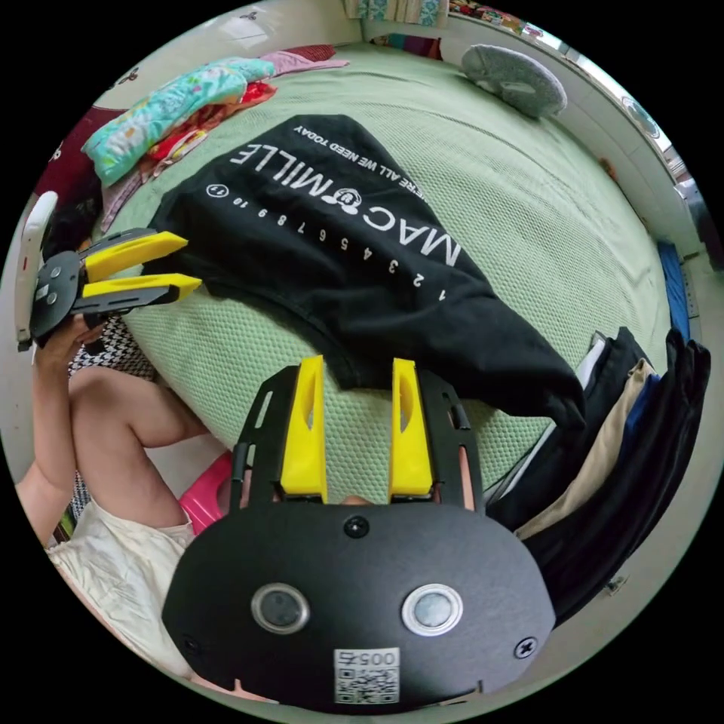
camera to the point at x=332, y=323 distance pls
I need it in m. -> 0.23 metres.
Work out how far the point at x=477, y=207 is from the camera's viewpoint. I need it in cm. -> Maybe 24 centimetres.
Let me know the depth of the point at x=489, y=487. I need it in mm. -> The depth is 223 millimetres.
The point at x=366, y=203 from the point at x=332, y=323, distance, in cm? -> Approximately 18 centimetres.
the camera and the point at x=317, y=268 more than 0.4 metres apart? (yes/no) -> No.
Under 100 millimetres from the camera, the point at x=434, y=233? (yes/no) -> No.
